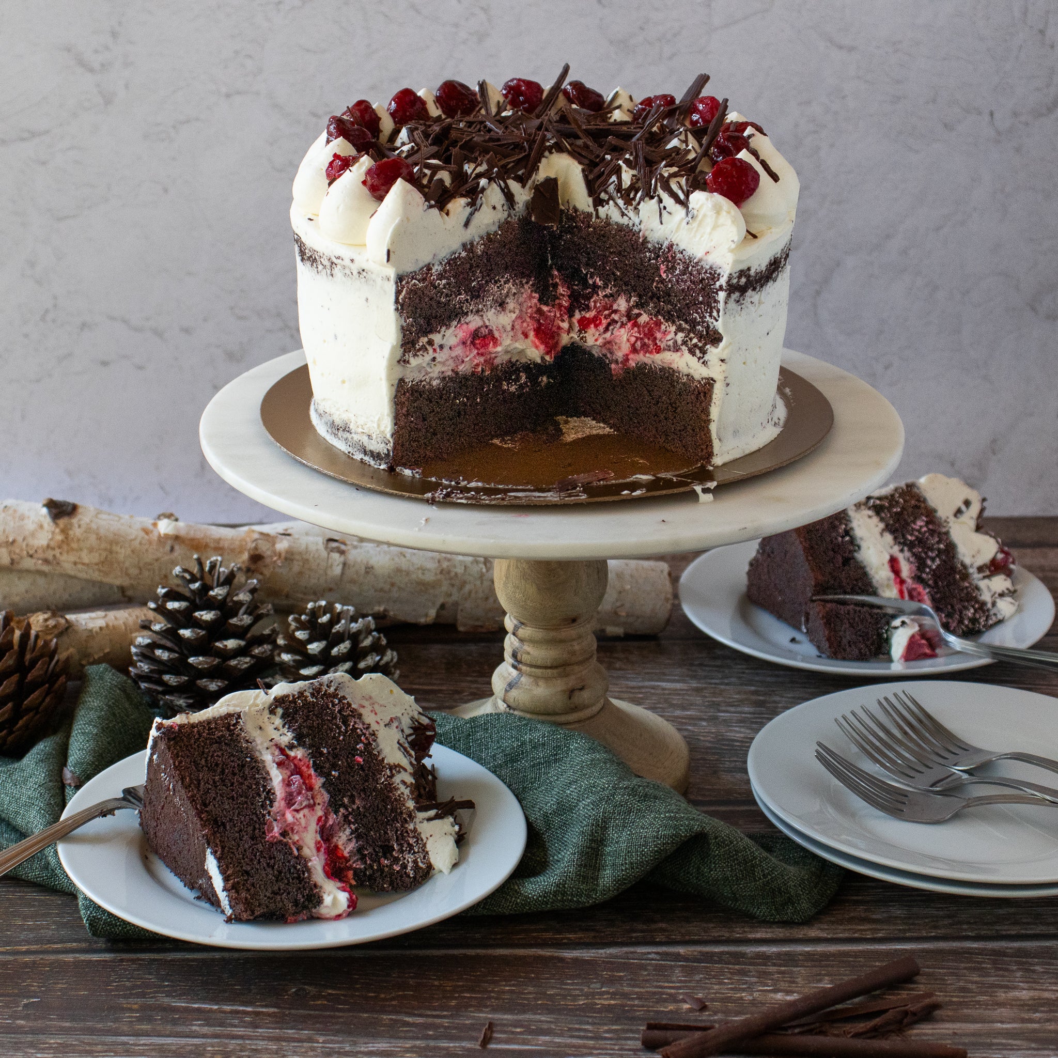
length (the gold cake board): 234 millimeters
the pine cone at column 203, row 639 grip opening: 61 millimeters
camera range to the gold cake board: 816 millimeters
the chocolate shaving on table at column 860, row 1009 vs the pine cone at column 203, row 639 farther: the pine cone
